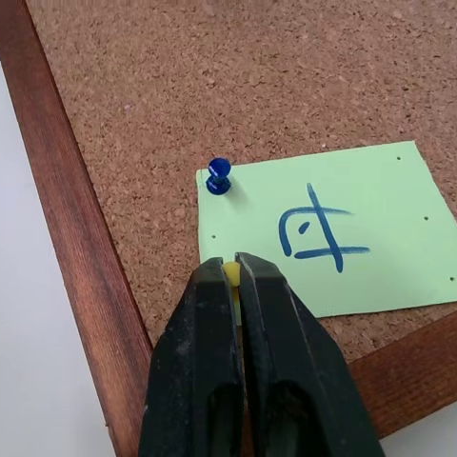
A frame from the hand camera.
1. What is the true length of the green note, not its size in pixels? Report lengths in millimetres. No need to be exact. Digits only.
76
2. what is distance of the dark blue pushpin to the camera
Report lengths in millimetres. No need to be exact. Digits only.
113
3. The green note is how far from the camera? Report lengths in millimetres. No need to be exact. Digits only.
113
